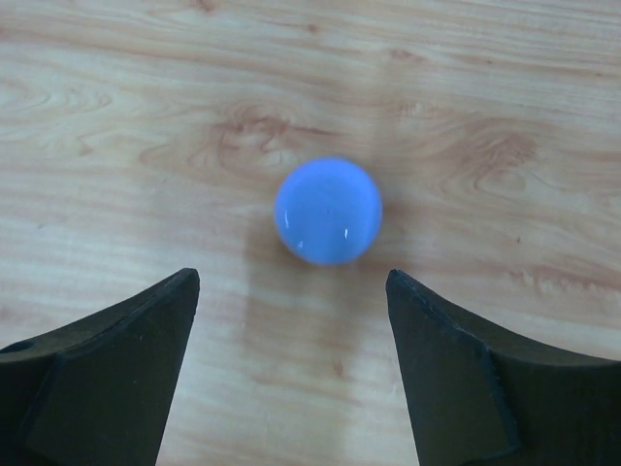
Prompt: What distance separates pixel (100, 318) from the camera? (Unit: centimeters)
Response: 9 centimeters

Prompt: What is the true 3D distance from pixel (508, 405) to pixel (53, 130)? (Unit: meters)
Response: 0.22 meters

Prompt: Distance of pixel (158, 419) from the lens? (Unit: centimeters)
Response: 11 centimeters

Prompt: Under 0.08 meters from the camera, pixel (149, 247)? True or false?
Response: false

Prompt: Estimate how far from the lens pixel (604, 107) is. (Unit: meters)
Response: 0.18 meters

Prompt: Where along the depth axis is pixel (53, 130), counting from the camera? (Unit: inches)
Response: 7 inches

